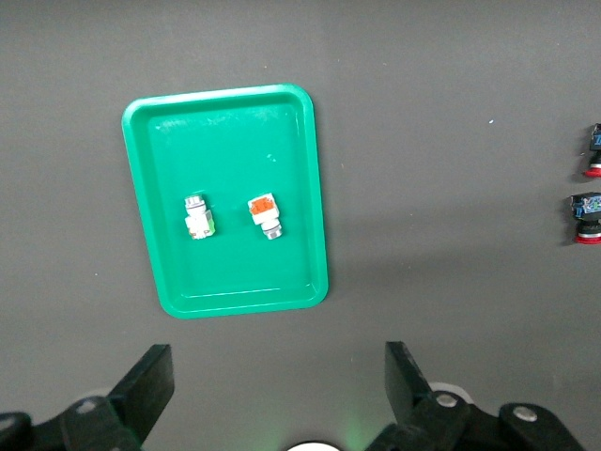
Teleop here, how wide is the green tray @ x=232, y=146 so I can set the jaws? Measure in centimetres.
26.1 centimetres.

